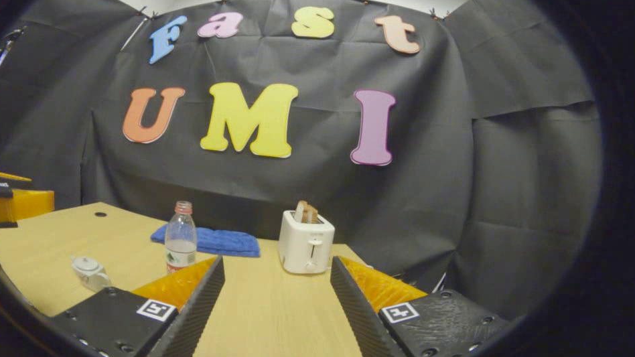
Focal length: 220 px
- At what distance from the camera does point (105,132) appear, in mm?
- about 691 mm
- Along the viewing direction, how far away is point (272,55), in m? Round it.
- about 0.76 m
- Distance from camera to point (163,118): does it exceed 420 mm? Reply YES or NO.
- YES
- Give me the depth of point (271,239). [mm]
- about 808 mm
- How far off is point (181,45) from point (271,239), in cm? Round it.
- about 119 cm
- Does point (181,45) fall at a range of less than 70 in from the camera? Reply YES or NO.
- YES
